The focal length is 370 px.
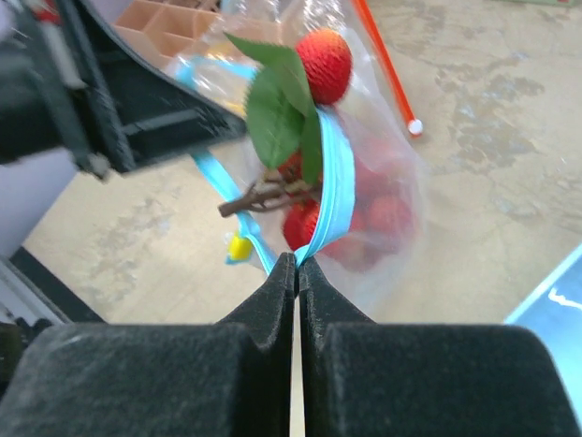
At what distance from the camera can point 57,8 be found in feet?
0.580

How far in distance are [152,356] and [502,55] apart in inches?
22.21

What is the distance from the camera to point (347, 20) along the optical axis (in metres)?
0.369

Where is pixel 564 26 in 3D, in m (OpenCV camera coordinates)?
(0.346, -0.243, 0.453)

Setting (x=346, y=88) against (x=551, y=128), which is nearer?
(x=346, y=88)

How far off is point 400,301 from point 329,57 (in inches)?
10.85

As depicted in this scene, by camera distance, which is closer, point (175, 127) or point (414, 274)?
point (175, 127)

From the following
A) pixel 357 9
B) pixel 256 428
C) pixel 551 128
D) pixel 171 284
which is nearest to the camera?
pixel 256 428

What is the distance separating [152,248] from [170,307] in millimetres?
94

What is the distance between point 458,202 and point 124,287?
0.443 m

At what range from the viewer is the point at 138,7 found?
63.2cm

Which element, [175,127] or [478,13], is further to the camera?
[478,13]

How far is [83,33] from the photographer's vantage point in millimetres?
189

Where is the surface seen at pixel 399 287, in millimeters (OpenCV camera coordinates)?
(116, 74, 391)

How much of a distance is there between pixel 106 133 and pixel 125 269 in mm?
362

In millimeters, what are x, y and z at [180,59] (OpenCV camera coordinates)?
(-128, -184, 427)

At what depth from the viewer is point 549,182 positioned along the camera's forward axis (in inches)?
15.14

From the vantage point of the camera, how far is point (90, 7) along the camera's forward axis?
192 mm

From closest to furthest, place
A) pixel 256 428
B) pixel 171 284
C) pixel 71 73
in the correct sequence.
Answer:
pixel 256 428, pixel 71 73, pixel 171 284

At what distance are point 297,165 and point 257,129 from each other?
0.030 m

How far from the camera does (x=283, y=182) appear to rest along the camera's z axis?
0.209 m

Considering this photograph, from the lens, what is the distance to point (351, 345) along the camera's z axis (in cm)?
3.3

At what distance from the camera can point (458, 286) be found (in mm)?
373
